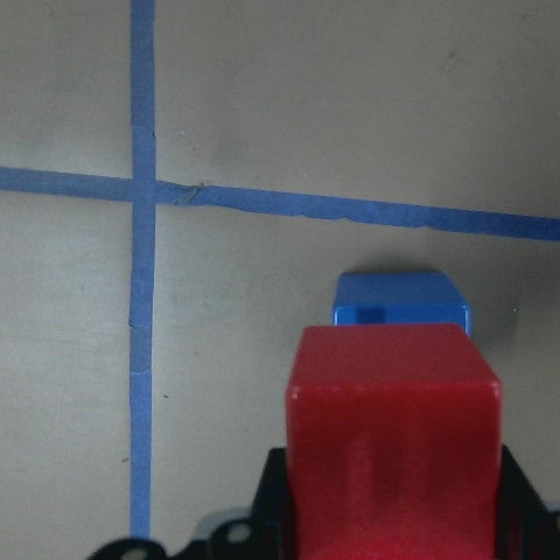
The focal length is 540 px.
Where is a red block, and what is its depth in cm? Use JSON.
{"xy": [394, 403], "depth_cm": 12.7}
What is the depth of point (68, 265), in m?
0.241
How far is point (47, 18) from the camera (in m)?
0.217
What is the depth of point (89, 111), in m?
0.225
